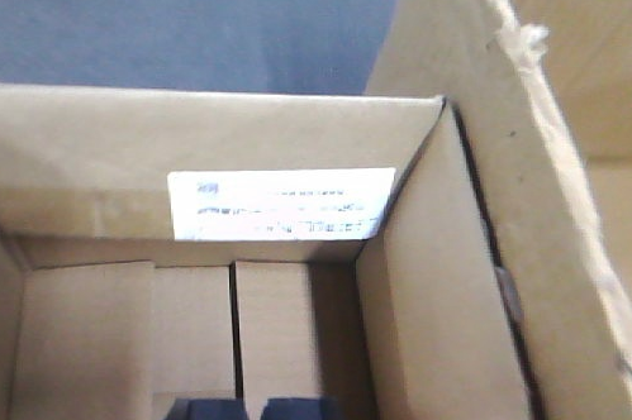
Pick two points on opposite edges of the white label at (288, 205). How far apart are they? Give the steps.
Real size ~ 10.2 cm
Opposite edges: (172, 207), (388, 204)
Apparent size = sqrt((388 - 172)**2 + (207 - 204)**2) = 216 px
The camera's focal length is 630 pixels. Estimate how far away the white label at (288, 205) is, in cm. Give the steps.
Distance = focal length * real size / apparent size = 630 * 10.2 / 216 = 29.8 cm
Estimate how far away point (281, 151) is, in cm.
25.5
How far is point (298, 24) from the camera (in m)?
0.503
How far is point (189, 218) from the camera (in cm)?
30.0
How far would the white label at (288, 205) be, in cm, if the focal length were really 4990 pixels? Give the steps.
Distance = focal length * real size / apparent size = 4990 * 10.2 / 216 = 235.6 cm
